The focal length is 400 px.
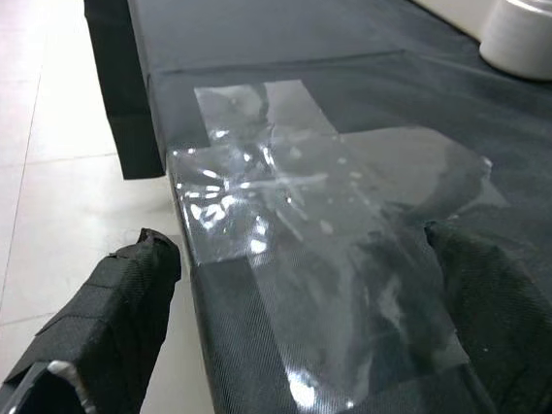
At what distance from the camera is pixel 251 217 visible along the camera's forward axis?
0.149m

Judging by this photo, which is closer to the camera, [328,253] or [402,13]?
[328,253]

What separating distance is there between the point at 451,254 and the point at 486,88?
0.589 feet

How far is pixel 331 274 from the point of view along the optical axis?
0.133 metres

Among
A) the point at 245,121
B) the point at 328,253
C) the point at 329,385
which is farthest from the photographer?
the point at 245,121

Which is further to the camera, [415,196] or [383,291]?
[415,196]

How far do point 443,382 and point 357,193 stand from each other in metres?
0.077

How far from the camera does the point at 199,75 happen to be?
0.730 feet

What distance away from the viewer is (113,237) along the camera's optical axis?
88.6 cm

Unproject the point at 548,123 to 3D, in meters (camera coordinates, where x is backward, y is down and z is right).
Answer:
(-0.207, -0.044, 0.146)

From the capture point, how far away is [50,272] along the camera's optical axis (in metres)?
0.815

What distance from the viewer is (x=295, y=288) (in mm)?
129

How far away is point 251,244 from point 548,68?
217mm

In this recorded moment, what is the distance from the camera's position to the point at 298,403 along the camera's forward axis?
10.3 centimetres

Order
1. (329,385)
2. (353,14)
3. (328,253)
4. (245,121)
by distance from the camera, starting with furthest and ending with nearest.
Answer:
1. (353,14)
2. (245,121)
3. (328,253)
4. (329,385)

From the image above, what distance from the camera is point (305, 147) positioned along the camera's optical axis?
0.597 feet

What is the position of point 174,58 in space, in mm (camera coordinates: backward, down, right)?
(-234, -89, -62)

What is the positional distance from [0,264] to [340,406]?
934 mm

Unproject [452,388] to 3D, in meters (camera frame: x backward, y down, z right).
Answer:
(-0.107, 0.050, 0.049)

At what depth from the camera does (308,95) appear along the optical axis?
21.5cm

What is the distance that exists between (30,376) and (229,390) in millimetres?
61

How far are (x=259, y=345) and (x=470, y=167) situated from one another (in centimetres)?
12.9

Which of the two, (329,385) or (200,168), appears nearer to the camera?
(329,385)
